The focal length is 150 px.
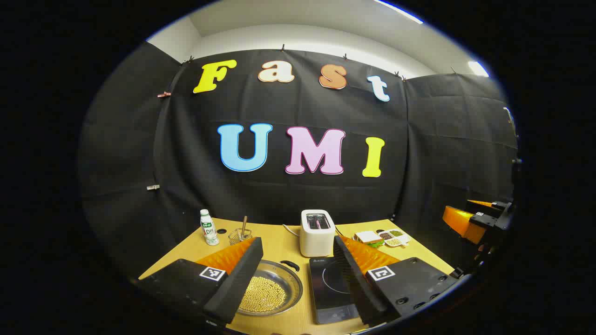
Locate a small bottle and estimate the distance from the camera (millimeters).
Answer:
(209, 227), 501 millimeters

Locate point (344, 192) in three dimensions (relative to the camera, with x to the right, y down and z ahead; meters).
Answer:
(0.271, 0.156, 0.922)

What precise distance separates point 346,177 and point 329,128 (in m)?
0.360

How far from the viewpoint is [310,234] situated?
49.0cm

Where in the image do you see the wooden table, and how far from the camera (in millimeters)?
(279, 241), 643 millimeters

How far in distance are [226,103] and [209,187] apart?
0.605 m

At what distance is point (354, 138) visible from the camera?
894 mm

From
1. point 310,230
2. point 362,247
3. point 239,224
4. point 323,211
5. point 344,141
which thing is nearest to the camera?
point 362,247

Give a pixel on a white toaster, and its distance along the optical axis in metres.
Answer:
(317, 231), 0.492 metres

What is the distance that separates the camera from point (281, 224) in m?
0.916

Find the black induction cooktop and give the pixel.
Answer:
[330,288]

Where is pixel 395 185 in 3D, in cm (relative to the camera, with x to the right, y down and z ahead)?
(69.1, 12.7, 95.6)

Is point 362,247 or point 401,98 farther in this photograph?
point 401,98

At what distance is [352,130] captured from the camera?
2.914ft

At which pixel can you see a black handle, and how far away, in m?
(289,264), 0.470 m

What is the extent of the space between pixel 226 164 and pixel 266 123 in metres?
0.365

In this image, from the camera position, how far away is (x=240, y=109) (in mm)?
798

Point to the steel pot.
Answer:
(268,290)

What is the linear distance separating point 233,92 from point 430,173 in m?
1.486

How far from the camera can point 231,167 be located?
0.830 meters

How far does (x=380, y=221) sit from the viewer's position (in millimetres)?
808

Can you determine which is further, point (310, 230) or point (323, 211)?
point (323, 211)

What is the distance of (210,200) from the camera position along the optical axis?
2.659 ft
